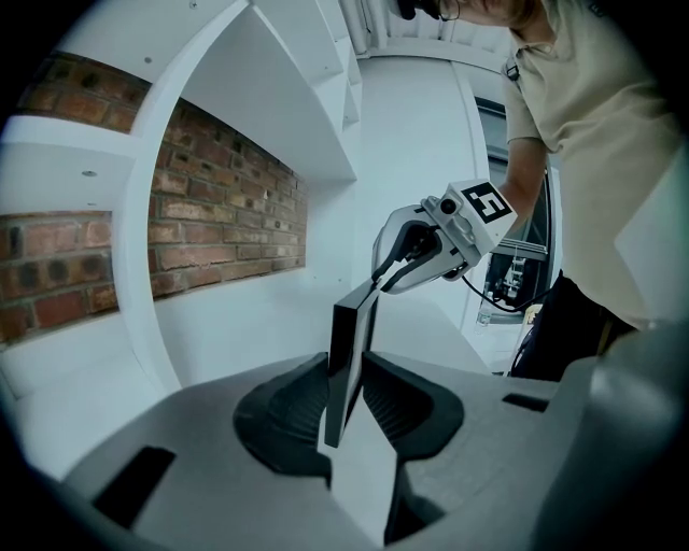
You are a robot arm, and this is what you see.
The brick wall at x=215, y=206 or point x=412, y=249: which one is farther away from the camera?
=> In terms of distance to the camera, between the brick wall at x=215, y=206 and point x=412, y=249 the larger belongs to the brick wall at x=215, y=206.
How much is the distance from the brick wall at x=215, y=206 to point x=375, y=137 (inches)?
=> Measured point to point, the brick wall at x=215, y=206 and point x=375, y=137 are 36.4 inches apart.
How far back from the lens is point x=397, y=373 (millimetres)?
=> The depth of point x=397, y=373 is 74 millimetres.
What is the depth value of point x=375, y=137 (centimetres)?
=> Point x=375, y=137 lies at roughly 79.0 centimetres from the camera.
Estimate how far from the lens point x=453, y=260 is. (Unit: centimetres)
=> From where the picture was taken, point x=453, y=260 is about 16.4 centimetres away.
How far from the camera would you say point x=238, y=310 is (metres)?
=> From the lens, point x=238, y=310 is about 0.393 metres away.
